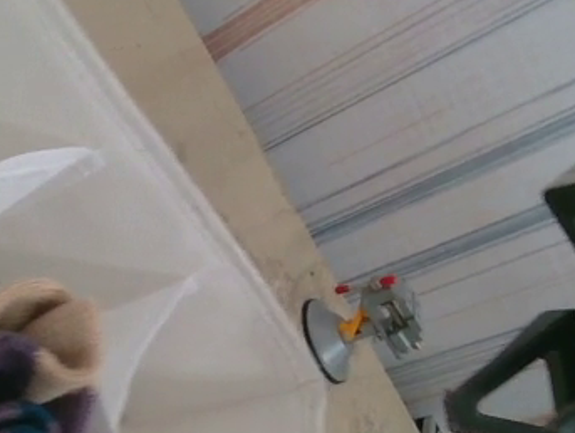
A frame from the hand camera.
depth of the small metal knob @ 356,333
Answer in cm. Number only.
55.7

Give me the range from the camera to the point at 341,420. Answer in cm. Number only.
53.7

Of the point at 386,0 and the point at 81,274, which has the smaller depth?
point at 81,274

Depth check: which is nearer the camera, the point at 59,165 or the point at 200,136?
point at 59,165

